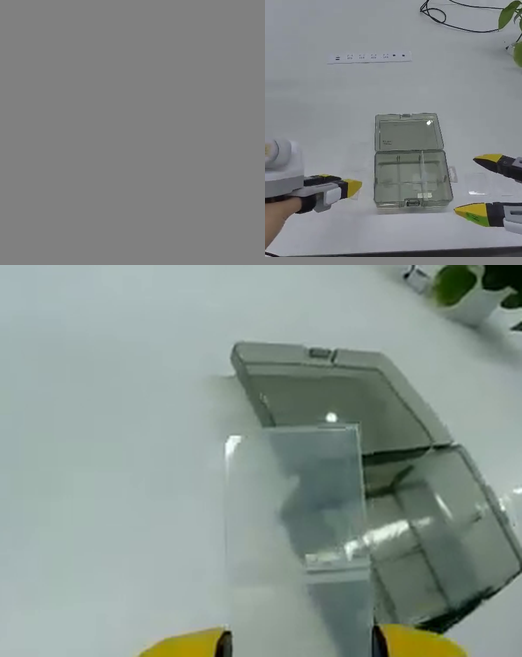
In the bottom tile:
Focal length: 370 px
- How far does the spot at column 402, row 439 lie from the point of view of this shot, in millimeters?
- Approx. 275 millimeters
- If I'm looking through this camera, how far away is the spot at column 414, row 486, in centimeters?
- Approx. 28.3 centimeters
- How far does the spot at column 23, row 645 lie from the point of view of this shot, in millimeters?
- Approx. 136 millimeters
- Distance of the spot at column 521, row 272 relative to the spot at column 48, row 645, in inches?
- Approx. 29.7 inches
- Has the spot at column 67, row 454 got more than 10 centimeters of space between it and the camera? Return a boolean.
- True
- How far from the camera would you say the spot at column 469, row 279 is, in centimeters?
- Approx. 50.5 centimeters
